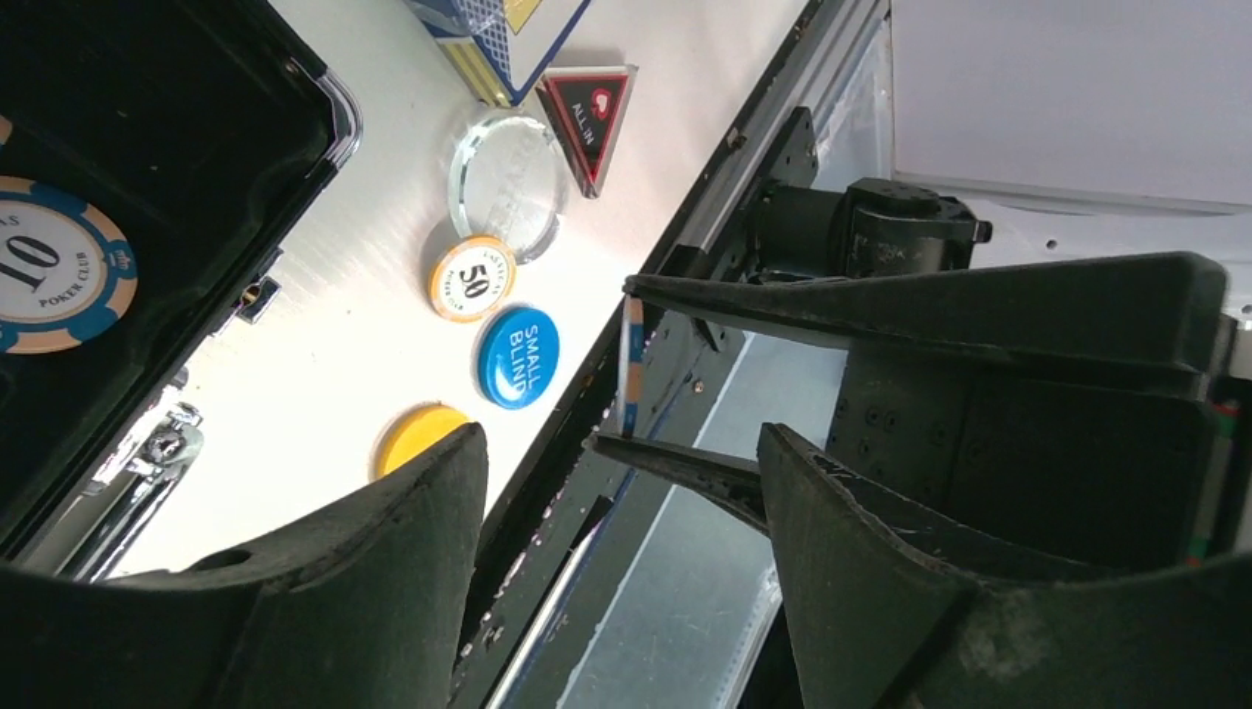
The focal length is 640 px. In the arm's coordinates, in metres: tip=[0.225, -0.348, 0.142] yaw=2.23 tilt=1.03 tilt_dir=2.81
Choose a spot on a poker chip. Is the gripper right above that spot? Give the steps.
Poker chip: pixel (67, 259)
Where the gripper would land: (315, 324)
Gap right in the picture ≈ -0.066 m
Gap up in the picture ≈ 0.041 m
Picture right, in the arm's axes = (cos(yaw), sin(yaw)) = (cos(2.23), sin(2.23)) = (-0.612, 0.790)
Picture up, in the arm's axes = (-sin(yaw), cos(yaw)) = (-0.790, -0.612)
Move = gap right * picture right + gap up * picture up = -0.066 * (-0.612, 0.790) + 0.041 * (-0.790, -0.612) = (0.008, -0.077) m
New position = tip + move = (0.225, -0.348) + (0.008, -0.077) = (0.233, -0.425) m
Distance to move = sqrt(0.008^2 + (-0.077)^2) = 0.077 m
Lined up (within 0.02 m)? 0.077 >= 0.02, so no
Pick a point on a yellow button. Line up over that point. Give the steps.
Yellow button: pixel (431, 421)
Where the gripper would land: (315, 324)
Gap right in the picture ≈ 0.039 m
Gap up in the picture ≈ -0.054 m
Picture right, in the arm's axes = (cos(yaw), sin(yaw)) = (cos(2.23), sin(2.23)) = (-0.612, 0.790)
Picture up, in the arm's axes = (-sin(yaw), cos(yaw)) = (-0.790, -0.612)
Move = gap right * picture right + gap up * picture up = 0.039 * (-0.612, 0.790) + (-0.054) * (-0.790, -0.612) = (0.019, 0.064) m
New position = tip + move = (0.225, -0.348) + (0.019, 0.064) = (0.244, -0.284) m
Distance to move = sqrt(0.019^2 + 0.064^2) = 0.067 m
Already lined up (within 0.02 m)? 0.067 >= 0.02, so no
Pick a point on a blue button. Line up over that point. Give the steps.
Blue button: pixel (518, 350)
Where the gripper would land: (315, 324)
Gap right in the picture ≈ 0.091 m
Gap up in the picture ≈ -0.039 m
Picture right, in the arm's axes = (cos(yaw), sin(yaw)) = (cos(2.23), sin(2.23)) = (-0.612, 0.790)
Picture up, in the arm's axes = (-sin(yaw), cos(yaw)) = (-0.790, -0.612)
Move = gap right * picture right + gap up * picture up = 0.091 * (-0.612, 0.790) + (-0.039) * (-0.790, -0.612) = (-0.025, 0.096) m
New position = tip + move = (0.225, -0.348) + (-0.025, 0.096) = (0.200, -0.252) m
Distance to move = sqrt((-0.025)^2 + 0.096^2) = 0.099 m
Already lined up (within 0.02 m)? 0.099 >= 0.02, so no
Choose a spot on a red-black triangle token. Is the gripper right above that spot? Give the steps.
Red-black triangle token: pixel (585, 95)
Where the gripper would land: (315, 324)
Gap right in the picture ≈ 0.140 m
Gap up in the picture ≈ 0.073 m
Picture right, in the arm's axes = (cos(yaw), sin(yaw)) = (cos(2.23), sin(2.23)) = (-0.612, 0.790)
Picture up, in the arm's axes = (-sin(yaw), cos(yaw)) = (-0.790, -0.612)
Move = gap right * picture right + gap up * picture up = 0.140 * (-0.612, 0.790) + 0.073 * (-0.790, -0.612) = (-0.143, 0.066) m
New position = tip + move = (0.225, -0.348) + (-0.143, 0.066) = (0.082, -0.282) m
Distance to move = sqrt((-0.143)^2 + 0.066^2) = 0.157 m
Lined up (within 0.02 m)? 0.157 >= 0.02, so no
